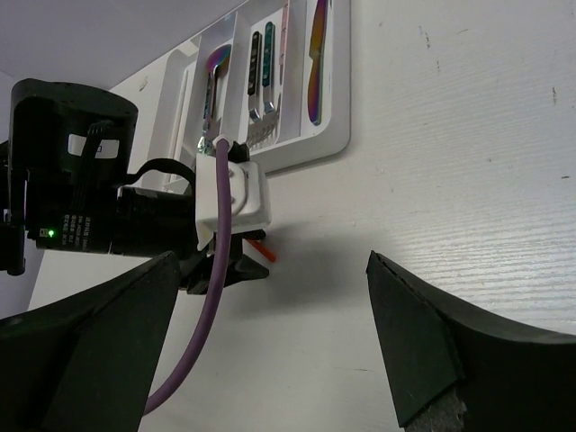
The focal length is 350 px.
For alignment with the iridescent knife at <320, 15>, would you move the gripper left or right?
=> The iridescent knife at <320, 15>? right.
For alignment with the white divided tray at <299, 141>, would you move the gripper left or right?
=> The white divided tray at <299, 141>? right.
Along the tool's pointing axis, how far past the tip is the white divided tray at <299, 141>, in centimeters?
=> 19.8 cm more.
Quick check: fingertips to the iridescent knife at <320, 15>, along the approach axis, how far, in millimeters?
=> 399 mm from the fingertips.
